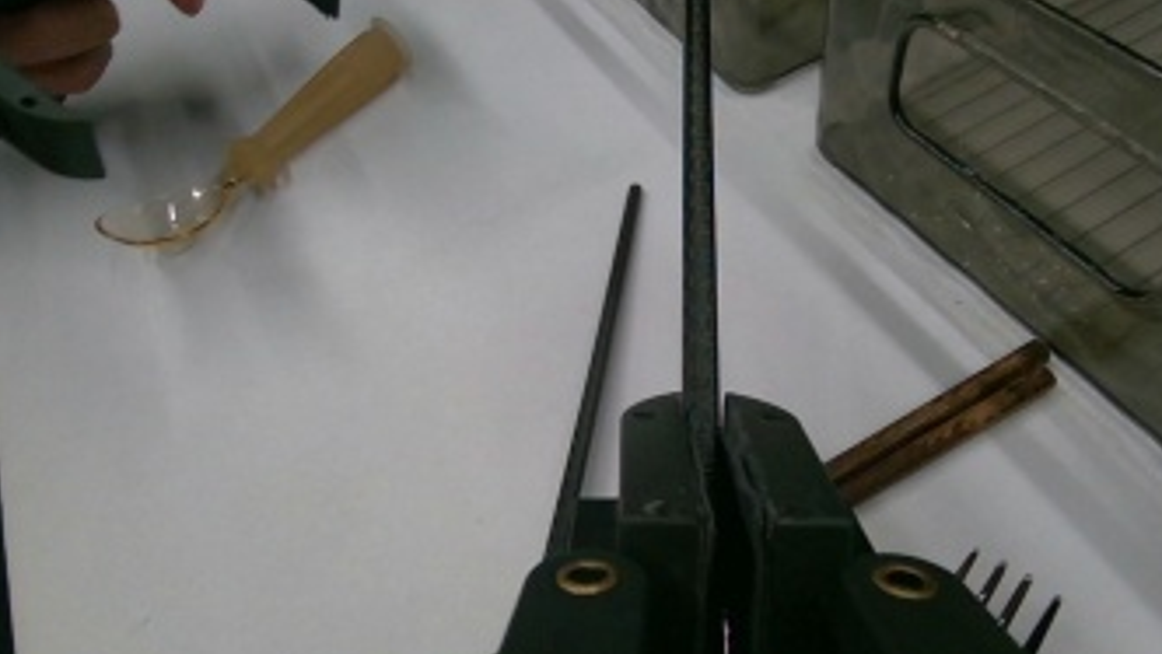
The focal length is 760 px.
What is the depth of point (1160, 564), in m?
0.16
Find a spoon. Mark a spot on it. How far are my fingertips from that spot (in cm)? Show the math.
Where the fingertips would meet: pixel (685, 443), depth: about 11.2 cm
Spoon: pixel (159, 222), depth: about 26.1 cm
Ahead = object depth - fingertip depth = 26.1 - 11.2 = 14.9 cm
Right of the fingertips: about -17.0 cm
Down from the fingertips: about -6.7 cm
Total distance = sqrt(ahead^2 + right^2 + down^2) = sqrt(14.9^2 + (-17.0)^2 + (-6.7)^2) = 23.6 cm
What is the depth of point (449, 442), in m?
0.21
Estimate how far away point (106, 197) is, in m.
0.29
